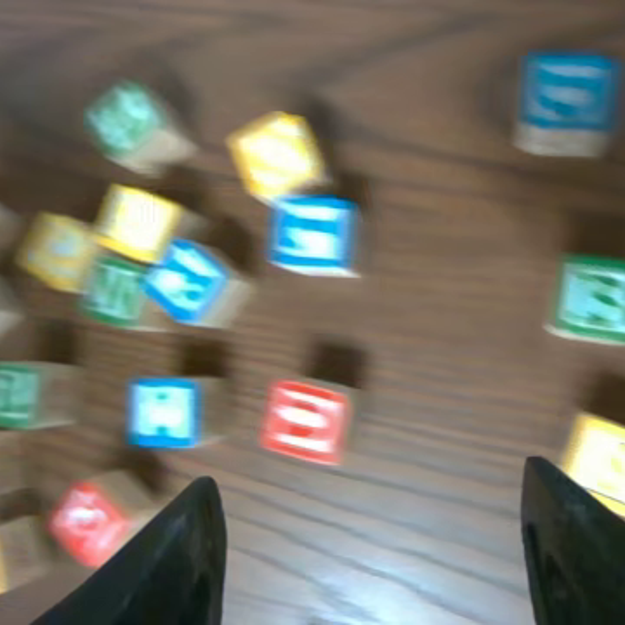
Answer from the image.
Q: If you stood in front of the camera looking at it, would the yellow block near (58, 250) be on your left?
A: No
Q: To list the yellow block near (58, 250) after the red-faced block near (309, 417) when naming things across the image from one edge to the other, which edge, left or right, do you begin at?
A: Right
